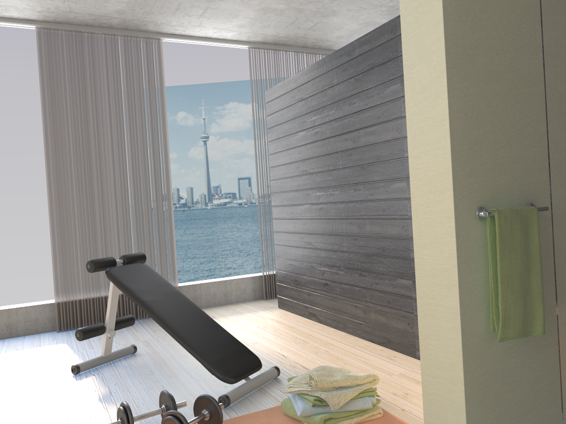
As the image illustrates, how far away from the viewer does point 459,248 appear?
156cm

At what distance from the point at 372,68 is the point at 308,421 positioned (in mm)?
2250

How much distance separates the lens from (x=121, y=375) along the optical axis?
3.12 m

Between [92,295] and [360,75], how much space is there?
308cm

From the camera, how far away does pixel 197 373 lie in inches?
121

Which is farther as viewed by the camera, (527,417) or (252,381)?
(252,381)

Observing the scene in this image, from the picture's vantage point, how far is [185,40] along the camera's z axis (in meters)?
4.92

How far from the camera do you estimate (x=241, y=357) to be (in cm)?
280

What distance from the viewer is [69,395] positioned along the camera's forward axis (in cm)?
283

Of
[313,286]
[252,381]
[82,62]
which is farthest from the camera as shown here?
[82,62]

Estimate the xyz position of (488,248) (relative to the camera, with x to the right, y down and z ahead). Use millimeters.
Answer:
(665, 119, 1586)

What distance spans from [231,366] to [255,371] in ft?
0.49

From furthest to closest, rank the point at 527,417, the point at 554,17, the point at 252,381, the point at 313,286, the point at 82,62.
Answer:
1. the point at 82,62
2. the point at 313,286
3. the point at 252,381
4. the point at 527,417
5. the point at 554,17

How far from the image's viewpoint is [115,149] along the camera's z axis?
4.62 metres

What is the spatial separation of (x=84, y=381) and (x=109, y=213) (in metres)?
1.92

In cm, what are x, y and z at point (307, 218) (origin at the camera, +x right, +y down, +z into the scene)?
(21, 6, 422)

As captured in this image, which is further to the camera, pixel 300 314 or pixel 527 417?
pixel 300 314

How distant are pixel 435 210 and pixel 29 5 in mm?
3863

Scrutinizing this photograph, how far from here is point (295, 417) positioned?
89.8 inches

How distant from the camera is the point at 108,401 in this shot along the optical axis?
2.70 m

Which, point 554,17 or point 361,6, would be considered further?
point 361,6

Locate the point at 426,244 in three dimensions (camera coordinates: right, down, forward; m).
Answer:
(0.49, 0.11, 1.67)

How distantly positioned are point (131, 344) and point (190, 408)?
150cm
